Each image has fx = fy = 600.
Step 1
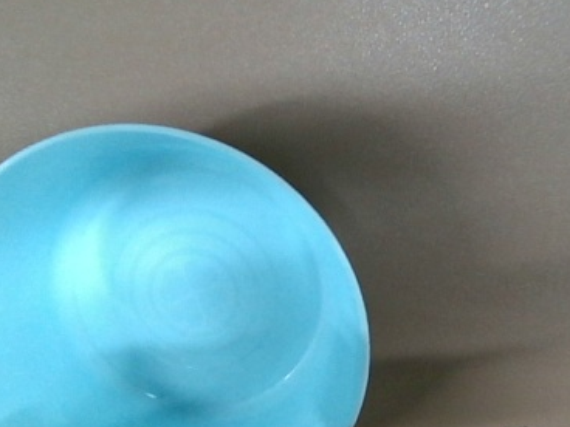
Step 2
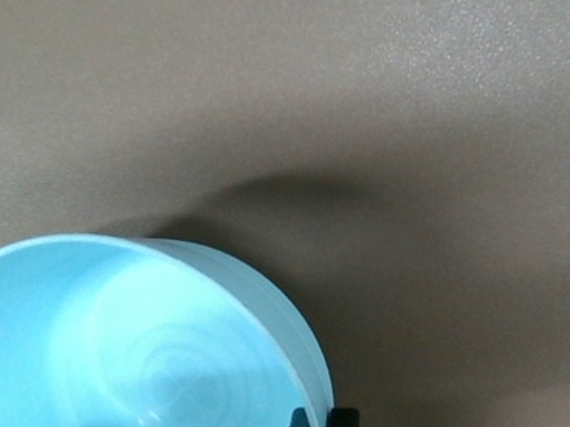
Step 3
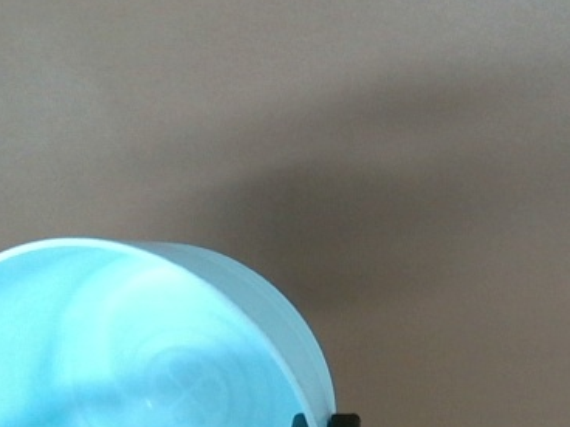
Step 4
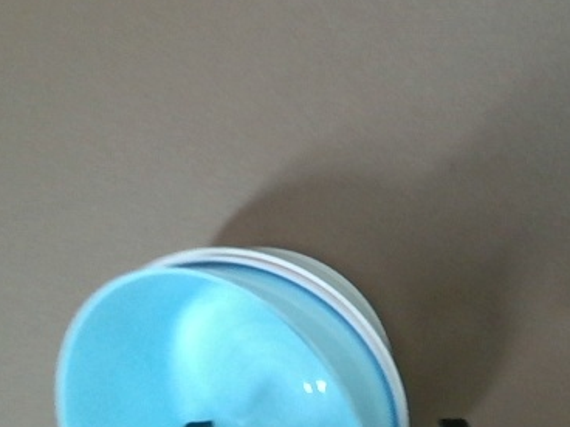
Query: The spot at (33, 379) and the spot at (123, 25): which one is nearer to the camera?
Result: The spot at (123, 25).
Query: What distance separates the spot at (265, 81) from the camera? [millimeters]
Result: 226 mm.
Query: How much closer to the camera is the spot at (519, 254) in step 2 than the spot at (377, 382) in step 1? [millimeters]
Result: 36 mm.
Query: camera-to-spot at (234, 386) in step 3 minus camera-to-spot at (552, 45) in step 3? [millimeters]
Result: -151 mm.
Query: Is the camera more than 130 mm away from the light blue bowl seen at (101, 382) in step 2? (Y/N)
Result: Y.
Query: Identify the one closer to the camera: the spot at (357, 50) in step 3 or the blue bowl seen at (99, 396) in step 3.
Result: The blue bowl seen at (99, 396) in step 3.
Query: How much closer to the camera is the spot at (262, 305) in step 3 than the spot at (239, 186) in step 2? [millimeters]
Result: 33 mm.
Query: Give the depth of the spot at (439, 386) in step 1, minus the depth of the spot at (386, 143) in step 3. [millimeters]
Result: -181 mm.
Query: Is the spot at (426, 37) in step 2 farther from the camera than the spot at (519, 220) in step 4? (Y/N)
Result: N.
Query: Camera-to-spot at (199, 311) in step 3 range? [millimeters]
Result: 184 mm.
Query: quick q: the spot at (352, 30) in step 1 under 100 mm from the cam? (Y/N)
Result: N.
